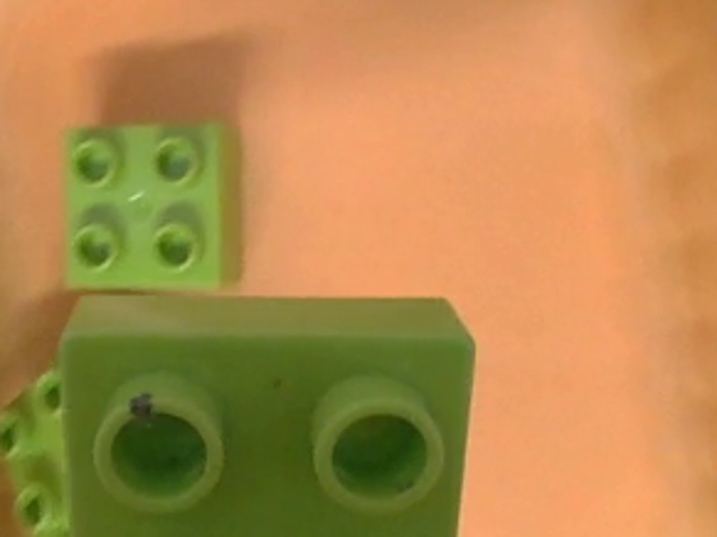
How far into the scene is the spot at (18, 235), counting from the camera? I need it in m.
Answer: 0.204m
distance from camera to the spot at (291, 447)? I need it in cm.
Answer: 7.5cm
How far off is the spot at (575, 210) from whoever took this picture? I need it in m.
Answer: 0.201m
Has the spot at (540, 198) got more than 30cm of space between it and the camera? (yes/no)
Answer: no
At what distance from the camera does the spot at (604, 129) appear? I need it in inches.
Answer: 7.9in
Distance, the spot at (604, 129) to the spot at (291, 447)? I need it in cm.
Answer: 14.2cm
